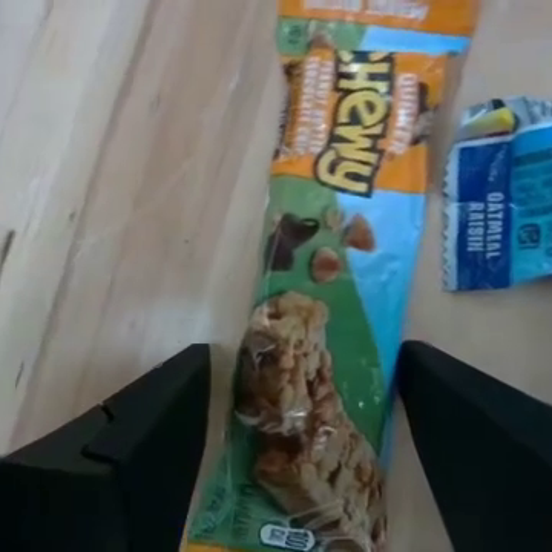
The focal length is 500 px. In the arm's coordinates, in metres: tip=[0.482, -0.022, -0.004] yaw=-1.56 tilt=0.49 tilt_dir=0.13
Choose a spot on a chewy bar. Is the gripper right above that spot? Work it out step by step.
Chewy bar: at (330, 307)
Where the gripper would land: (310, 367)
Error right in the image ~ 0.004 m
Error up in the image ~ 0.013 m
Image right, in the arm's axes = (cos(yaw), sin(yaw)) = (cos(-1.56), sin(-1.56)) = (0.011, -1.000)
Image up, in the arm's axes = (-sin(yaw), cos(yaw)) = (1.000, 0.011)
Move = error right * image right + error up * image up = 0.004 * (0.011, -1.000) + 0.013 * (1.000, 0.011) = (0.013, -0.004) m
Target = tip + move = (0.482, -0.022) + (0.013, -0.004) = (0.495, -0.026) m
Distance to move = sqrt(0.013**2 + (-0.004)**2) = 0.014 m
Lined up (within 0.02 m)? 0.014 < 0.02, so yes
